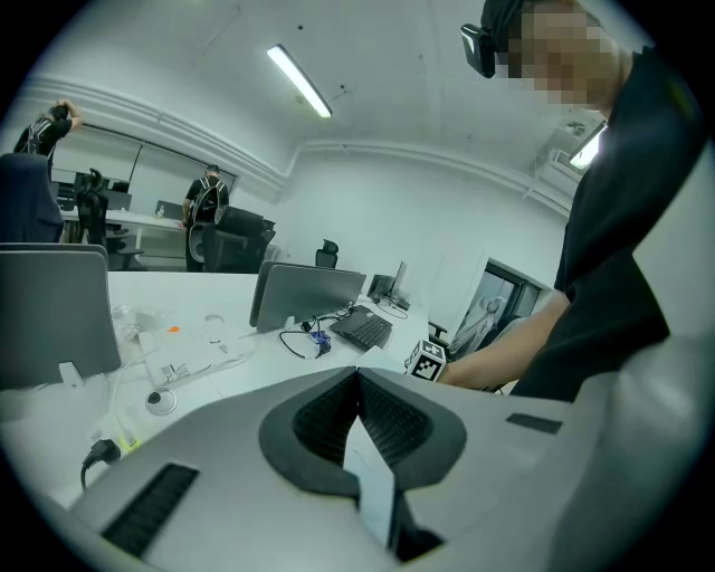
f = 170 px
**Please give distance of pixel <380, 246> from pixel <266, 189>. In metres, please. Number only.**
2.76

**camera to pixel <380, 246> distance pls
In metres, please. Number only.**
2.63

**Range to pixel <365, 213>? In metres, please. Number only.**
2.71

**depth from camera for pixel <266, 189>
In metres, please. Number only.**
3.09

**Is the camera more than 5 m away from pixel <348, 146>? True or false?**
false

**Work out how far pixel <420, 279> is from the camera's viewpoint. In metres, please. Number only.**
2.41

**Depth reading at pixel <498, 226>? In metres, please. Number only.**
1.95

